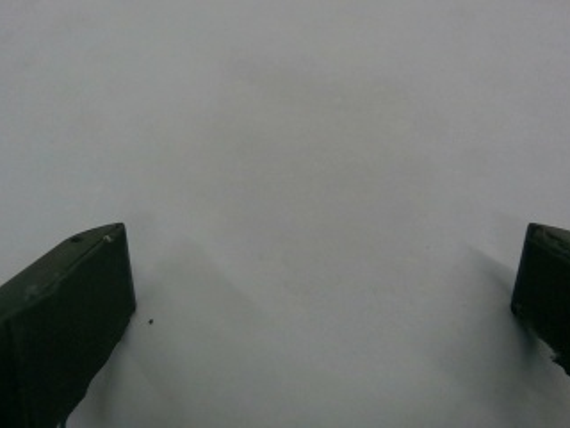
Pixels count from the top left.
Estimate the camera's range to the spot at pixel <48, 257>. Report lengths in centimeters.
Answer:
6.9 centimeters
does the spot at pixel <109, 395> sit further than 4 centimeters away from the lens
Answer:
yes
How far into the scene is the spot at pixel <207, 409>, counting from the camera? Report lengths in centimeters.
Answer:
8.6 centimeters
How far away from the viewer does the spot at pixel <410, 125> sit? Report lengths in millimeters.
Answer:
119 millimeters
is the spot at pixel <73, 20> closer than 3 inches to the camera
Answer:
no
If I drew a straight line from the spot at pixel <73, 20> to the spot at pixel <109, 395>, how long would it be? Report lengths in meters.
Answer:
0.131 meters
